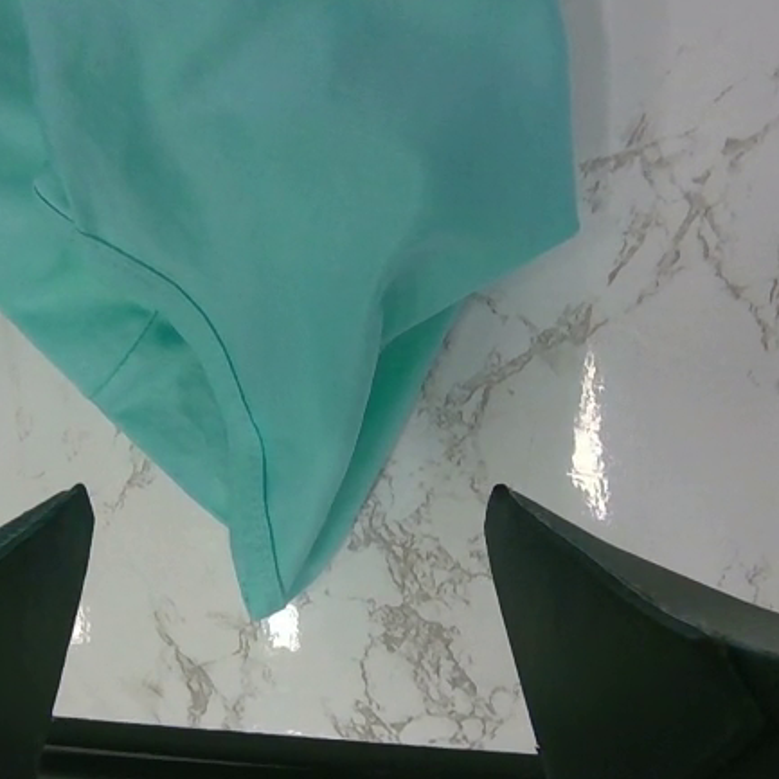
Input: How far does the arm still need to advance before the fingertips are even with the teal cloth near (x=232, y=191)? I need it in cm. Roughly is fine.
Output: 11 cm
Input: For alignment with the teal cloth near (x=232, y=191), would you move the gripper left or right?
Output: left
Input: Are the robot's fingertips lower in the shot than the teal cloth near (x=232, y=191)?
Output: yes
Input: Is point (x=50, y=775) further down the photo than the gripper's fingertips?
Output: yes
